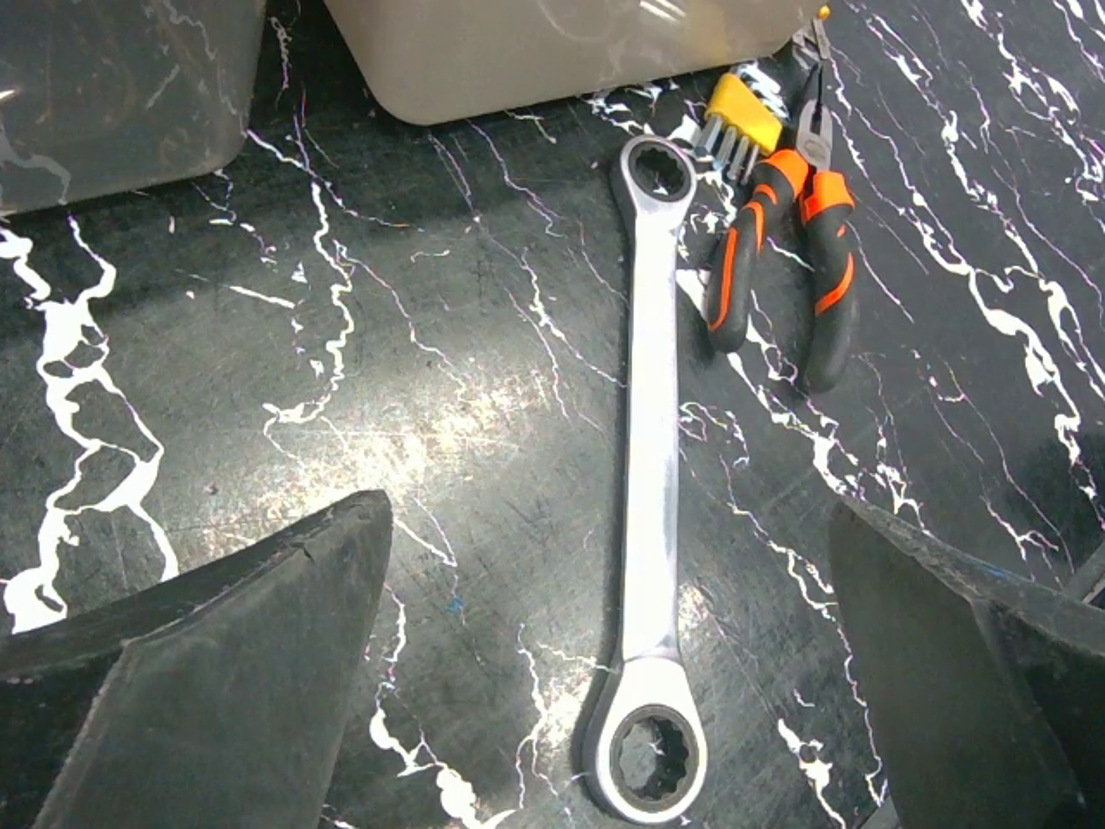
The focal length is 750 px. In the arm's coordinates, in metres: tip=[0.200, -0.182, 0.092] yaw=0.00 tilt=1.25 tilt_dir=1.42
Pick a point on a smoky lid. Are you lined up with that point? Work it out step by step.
Smoky lid: at (73, 87)
Going straight down, the gripper lands at: (494, 566)
Gap right in the image ~ -0.113 m
Gap up in the image ~ 0.086 m
Image right, in the arm's axes = (cos(yaw), sin(yaw)) = (cos(0.00), sin(0.00)) = (1.000, 0.000)
Image up, in the arm's axes = (-sin(yaw), cos(yaw)) = (0.000, 1.000)
Move = gap right * image right + gap up * image up = -0.113 * (1.000, 0.000) + 0.086 * (0.000, 1.000) = (-0.113, 0.086) m
New position = tip + move = (0.200, -0.182) + (-0.113, 0.086) = (0.087, -0.096) m
Distance to move = sqrt((-0.113)**2 + 0.086**2) = 0.142 m
Lined up (within 0.02 m)? 0.142 >= 0.02, so no
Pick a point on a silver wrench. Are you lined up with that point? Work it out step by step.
Silver wrench: at (651, 432)
Going straight down, the gripper lands at: (494, 566)
Gap right in the image ~ 0.049 m
Gap up in the image ~ 0.047 m
Image right, in the arm's axes = (cos(yaw), sin(yaw)) = (cos(0.00), sin(0.00)) = (1.000, 0.000)
Image up, in the arm's axes = (-sin(yaw), cos(yaw)) = (0.000, 1.000)
Move = gap right * image right + gap up * image up = 0.049 * (1.000, 0.000) + 0.047 * (0.000, 1.000) = (0.049, 0.047) m
New position = tip + move = (0.200, -0.182) + (0.049, 0.047) = (0.249, -0.135) m
Distance to move = sqrt(0.049**2 + 0.047**2) = 0.068 m
Lined up (within 0.02 m)? 0.068 >= 0.02, so no
